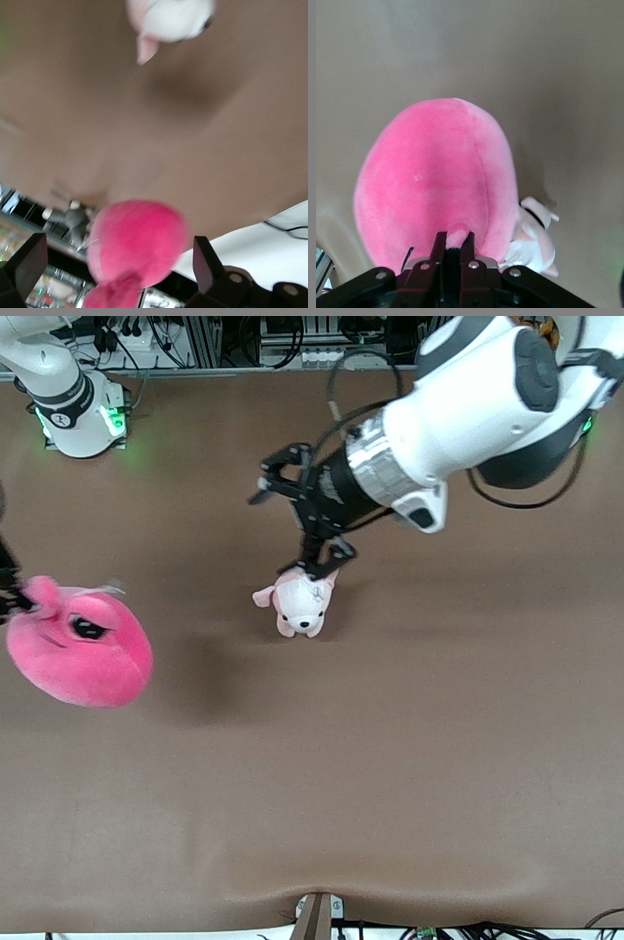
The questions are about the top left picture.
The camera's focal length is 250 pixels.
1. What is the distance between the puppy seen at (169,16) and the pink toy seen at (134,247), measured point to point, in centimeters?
~30.9 cm.
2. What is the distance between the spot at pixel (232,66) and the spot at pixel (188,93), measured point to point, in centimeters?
~10.4 cm.
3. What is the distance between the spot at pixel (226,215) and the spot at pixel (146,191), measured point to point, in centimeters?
~27.9 cm.
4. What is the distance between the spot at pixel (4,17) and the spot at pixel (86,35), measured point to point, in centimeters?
~19.2 cm.
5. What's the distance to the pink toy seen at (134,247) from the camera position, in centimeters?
~27.5 cm.
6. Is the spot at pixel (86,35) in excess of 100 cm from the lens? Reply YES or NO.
NO.
